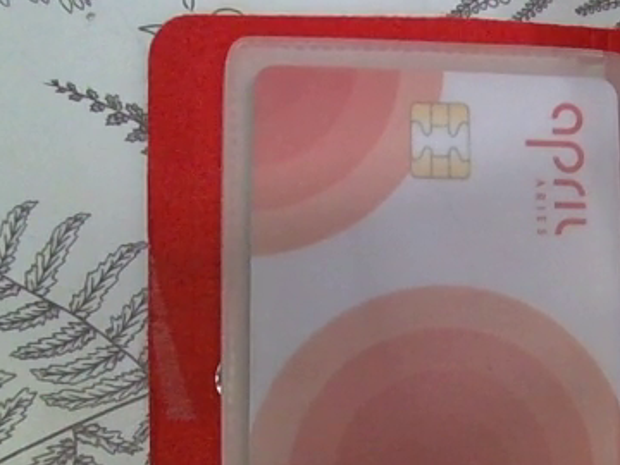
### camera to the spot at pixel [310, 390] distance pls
0.096 m

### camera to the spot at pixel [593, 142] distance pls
0.101 m

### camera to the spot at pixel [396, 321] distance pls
0.095 m

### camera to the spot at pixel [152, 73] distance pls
0.109 m

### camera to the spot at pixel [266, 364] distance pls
0.098 m

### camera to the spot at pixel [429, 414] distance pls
0.092 m

